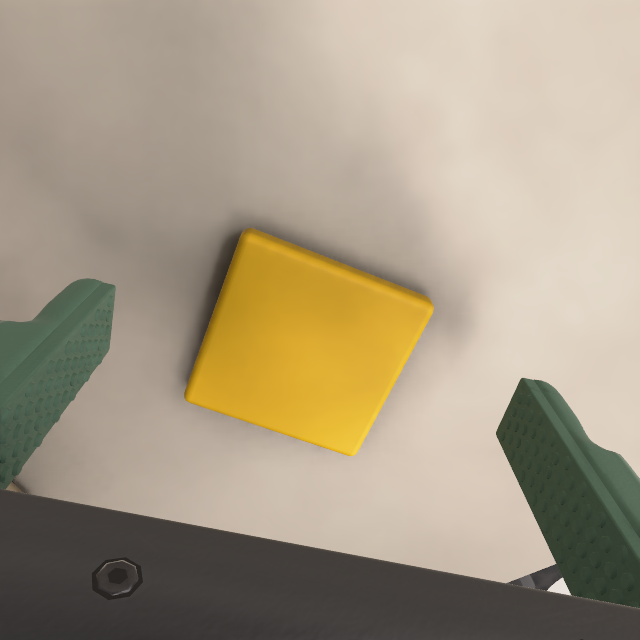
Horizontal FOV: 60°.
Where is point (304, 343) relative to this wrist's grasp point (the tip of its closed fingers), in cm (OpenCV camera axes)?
(-0.5, -0.4, 4.1)

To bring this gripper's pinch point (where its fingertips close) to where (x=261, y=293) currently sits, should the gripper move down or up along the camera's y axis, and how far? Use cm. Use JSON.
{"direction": "up", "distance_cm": 2.1}

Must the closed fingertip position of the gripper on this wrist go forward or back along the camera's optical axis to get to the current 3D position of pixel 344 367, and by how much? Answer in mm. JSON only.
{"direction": "forward", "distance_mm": 45}

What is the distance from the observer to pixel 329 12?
160 mm

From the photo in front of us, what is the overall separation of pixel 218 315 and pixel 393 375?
65mm

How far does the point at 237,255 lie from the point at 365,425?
0.260 feet

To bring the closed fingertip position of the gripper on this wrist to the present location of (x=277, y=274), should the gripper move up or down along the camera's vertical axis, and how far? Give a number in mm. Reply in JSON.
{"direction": "up", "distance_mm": 27}

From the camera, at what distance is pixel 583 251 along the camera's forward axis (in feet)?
0.621

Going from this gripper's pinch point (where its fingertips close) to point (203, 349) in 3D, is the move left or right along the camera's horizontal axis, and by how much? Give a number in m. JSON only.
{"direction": "left", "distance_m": 0.040}

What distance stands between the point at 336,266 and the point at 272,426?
0.067 metres

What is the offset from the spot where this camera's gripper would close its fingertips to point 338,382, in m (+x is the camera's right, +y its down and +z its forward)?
(0.007, 0.011, 0.048)

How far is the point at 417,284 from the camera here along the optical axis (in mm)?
195

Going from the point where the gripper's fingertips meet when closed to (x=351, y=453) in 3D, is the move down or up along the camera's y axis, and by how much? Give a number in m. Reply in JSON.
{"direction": "down", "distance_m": 0.039}

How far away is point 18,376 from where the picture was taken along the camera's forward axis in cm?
10.0

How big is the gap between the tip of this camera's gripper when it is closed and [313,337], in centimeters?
4.1

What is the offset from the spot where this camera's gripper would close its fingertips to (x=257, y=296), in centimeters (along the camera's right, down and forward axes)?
(-2.0, -2.0, 3.4)

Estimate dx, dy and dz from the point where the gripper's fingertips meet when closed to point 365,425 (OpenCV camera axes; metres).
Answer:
(0.018, 0.028, 0.055)

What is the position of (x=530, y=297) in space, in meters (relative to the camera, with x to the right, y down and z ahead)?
(0.074, -0.008, 0.197)

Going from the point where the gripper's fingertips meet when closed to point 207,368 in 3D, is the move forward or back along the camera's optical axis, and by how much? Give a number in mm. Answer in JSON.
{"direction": "forward", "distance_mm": 46}

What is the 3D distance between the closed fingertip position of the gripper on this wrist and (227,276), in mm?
51
